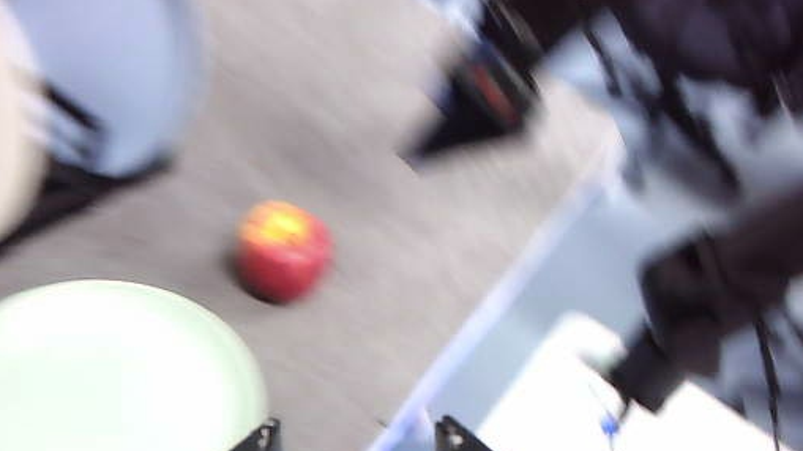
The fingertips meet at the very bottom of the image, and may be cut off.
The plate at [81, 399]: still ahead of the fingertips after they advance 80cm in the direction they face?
no
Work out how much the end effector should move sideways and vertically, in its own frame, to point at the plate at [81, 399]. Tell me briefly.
Shift 18.7cm to the left and 16.1cm down.
